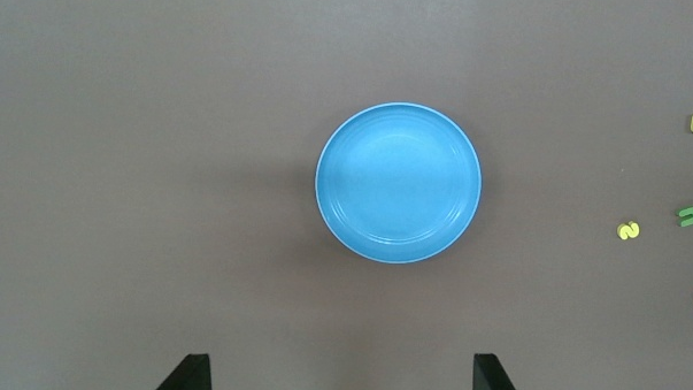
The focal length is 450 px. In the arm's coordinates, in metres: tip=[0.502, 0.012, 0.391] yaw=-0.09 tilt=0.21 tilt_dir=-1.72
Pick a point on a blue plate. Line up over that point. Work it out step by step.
Blue plate: at (397, 184)
Going straight down, the gripper lands at: (366, 150)
Offset right in the picture ≈ 0.037 m
Offset up in the picture ≈ -0.043 m
Picture right, in the arm's axes = (cos(yaw), sin(yaw)) = (cos(-0.09), sin(-0.09)) = (0.996, -0.090)
Picture up, in the arm's axes = (-sin(yaw), cos(yaw)) = (0.090, 0.996)
Move = offset right × picture right + offset up × picture up = 0.037 × (0.996, -0.090) + (-0.043) × (0.090, 0.996) = (0.033, -0.046) m
Target = tip + move = (0.502, 0.012) + (0.033, -0.046) = (0.535, -0.034) m
Distance to move = √(0.033² + (-0.046)²) = 0.057 m
Already lined up (within 0.02 m)? 0.057 ≥ 0.02, so no
